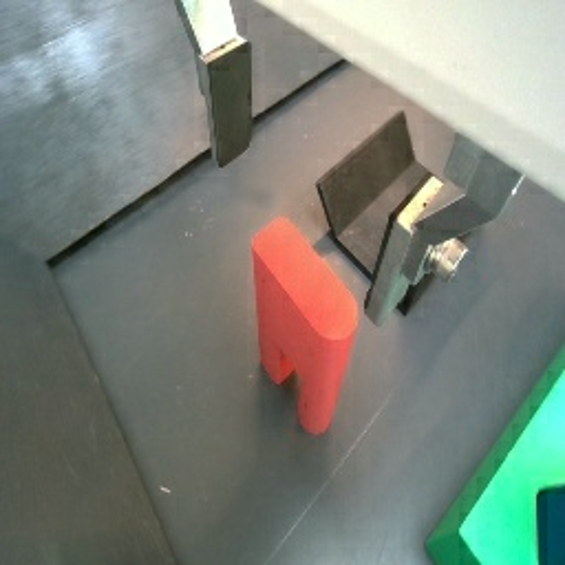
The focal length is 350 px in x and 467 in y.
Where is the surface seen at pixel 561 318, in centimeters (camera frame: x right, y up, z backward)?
(23.0, -2.1, -27.6)

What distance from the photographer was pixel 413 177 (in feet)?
1.110

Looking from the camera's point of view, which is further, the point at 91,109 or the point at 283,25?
the point at 283,25

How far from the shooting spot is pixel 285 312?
0.588 feet

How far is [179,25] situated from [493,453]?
0.379 metres

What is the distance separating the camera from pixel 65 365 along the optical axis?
0.236 m

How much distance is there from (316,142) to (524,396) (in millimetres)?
256

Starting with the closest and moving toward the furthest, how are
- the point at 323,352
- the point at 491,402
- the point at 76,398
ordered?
1. the point at 323,352
2. the point at 76,398
3. the point at 491,402

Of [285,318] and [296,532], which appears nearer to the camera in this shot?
[285,318]

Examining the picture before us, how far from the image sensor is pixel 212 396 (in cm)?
25.0

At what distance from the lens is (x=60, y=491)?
18.1 cm

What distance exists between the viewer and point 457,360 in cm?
26.0

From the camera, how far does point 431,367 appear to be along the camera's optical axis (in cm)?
25.9

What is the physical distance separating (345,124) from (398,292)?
0.293 meters

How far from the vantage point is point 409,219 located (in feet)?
0.356

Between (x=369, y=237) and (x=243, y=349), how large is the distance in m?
0.134

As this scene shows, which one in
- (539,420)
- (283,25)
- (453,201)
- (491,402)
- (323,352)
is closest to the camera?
(453,201)

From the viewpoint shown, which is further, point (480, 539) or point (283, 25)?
point (283, 25)

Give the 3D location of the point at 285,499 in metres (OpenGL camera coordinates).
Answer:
(0.006, -0.103, -0.219)

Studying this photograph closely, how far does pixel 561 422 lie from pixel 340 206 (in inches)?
7.41

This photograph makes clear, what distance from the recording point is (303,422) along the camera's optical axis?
0.234 metres

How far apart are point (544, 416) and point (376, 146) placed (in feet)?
0.680

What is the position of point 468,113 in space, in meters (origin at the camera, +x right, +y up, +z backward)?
(0.038, 0.025, -0.067)
